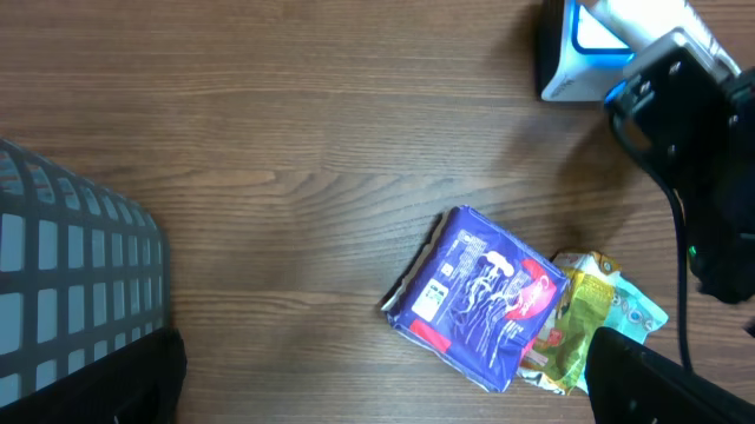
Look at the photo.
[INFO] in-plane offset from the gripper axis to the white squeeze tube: right 16.3 centimetres and up 7.7 centimetres
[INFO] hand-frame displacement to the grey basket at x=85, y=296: left 17.6 centimetres, down 7.3 centimetres and forward 11.1 centimetres
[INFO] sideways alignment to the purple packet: right 8.0 centimetres
